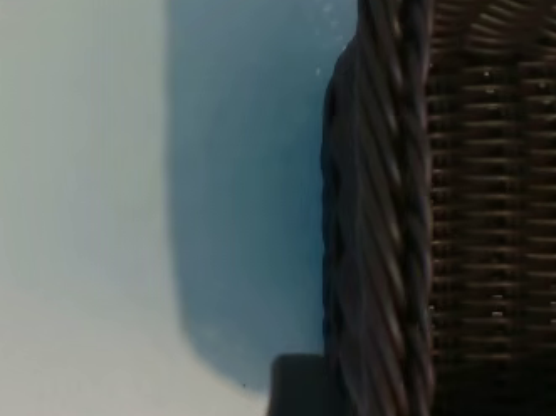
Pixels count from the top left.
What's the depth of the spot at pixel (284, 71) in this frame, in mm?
roughly 320 mm

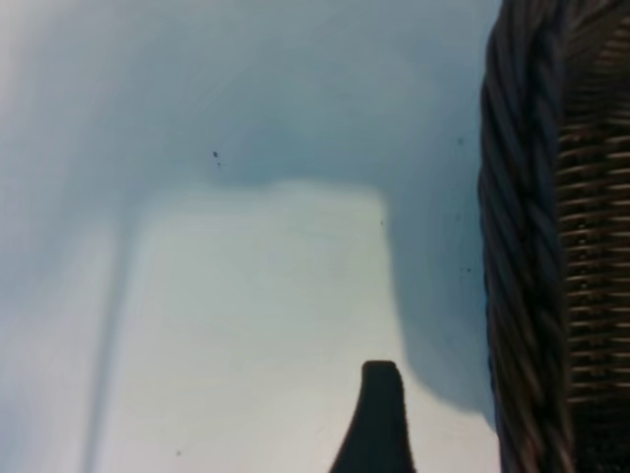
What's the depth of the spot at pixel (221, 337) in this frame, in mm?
roughly 249 mm

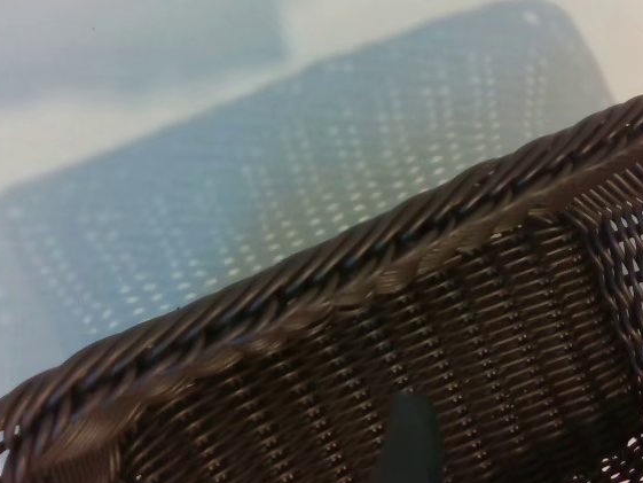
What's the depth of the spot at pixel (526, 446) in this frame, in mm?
roughly 331 mm

